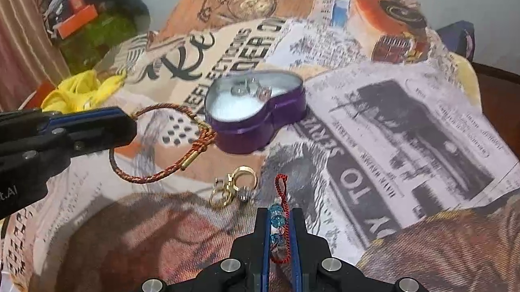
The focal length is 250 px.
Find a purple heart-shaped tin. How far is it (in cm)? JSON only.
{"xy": [245, 106], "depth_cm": 22.7}
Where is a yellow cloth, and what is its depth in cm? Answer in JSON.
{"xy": [81, 91], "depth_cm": 53.8}
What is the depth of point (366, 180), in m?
0.170
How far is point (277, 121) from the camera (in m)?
0.226
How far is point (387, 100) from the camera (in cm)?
24.2
